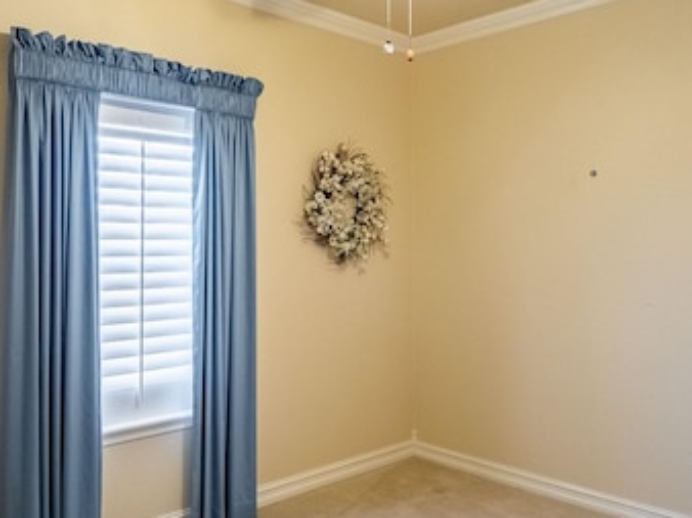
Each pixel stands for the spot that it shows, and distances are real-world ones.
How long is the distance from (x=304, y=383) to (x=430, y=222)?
4.43ft

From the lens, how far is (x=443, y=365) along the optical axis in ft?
14.4

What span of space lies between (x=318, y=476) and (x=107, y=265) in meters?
1.78

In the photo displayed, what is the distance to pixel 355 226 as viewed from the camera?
3.97 meters

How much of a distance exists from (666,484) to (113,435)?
263 centimetres

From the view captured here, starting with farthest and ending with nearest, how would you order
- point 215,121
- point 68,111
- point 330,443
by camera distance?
1. point 330,443
2. point 215,121
3. point 68,111

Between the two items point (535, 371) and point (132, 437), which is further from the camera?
point (535, 371)

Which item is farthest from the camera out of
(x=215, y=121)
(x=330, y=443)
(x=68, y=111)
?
(x=330, y=443)

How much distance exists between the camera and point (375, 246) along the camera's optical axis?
13.9 ft

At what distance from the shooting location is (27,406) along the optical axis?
254 centimetres

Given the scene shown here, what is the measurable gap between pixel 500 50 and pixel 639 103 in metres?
0.88

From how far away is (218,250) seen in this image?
3.21 metres

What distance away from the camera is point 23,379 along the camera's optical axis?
8.31 feet

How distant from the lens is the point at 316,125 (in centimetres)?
386

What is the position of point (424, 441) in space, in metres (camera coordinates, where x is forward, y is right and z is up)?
(4.49, 0.48, -1.16)

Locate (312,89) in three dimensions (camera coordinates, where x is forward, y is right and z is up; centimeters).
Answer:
(384, -20, 96)

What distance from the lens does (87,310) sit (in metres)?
2.72

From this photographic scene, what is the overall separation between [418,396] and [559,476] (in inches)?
38.2

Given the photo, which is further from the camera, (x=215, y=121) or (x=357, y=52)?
(x=357, y=52)

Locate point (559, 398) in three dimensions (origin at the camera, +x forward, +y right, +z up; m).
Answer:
(3.89, 1.14, -0.75)

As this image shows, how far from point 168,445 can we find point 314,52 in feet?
7.42

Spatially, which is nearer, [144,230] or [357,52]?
[144,230]

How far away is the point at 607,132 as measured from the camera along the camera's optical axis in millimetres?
3687
